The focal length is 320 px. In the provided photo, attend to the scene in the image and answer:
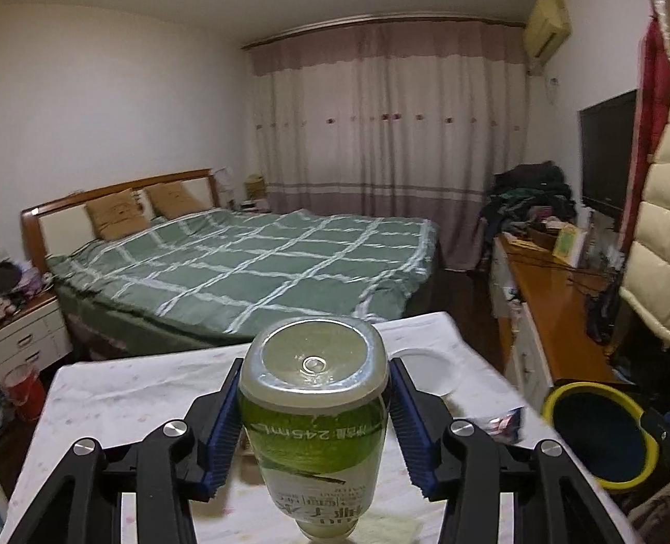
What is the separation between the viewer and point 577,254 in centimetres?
130.4

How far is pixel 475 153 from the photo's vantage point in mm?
2579

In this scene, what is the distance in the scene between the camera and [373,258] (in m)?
1.422

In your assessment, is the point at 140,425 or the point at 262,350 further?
the point at 140,425

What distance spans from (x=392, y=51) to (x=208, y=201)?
91.54 inches

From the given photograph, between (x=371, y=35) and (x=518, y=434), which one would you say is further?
(x=371, y=35)

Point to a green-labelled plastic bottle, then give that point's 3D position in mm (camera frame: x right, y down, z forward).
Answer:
(314,426), at (-5, 44, 84)

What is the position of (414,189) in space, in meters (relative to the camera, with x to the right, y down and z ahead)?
(0.756, -0.782, 2.882)

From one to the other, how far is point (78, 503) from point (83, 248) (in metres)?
2.248

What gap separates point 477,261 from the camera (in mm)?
2828

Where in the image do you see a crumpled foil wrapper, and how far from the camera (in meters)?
(503, 423), 0.282 meters

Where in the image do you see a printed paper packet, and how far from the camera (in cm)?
[389, 534], 17.0 cm

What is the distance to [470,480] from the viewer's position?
5.3cm

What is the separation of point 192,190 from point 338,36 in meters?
2.146

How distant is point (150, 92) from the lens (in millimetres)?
2071

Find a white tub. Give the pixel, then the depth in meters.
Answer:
(426,372), 0.349 meters

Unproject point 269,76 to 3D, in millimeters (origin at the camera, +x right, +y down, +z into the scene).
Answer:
(-678, -2178, 2999)

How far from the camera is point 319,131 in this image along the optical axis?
119.43 inches

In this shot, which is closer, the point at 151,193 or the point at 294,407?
the point at 294,407

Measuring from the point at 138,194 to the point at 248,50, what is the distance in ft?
7.309

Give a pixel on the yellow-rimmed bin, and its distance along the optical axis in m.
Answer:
[570, 395], 0.394 m

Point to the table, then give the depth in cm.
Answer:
[120, 405], 31.5 cm

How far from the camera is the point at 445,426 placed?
7.3 centimetres
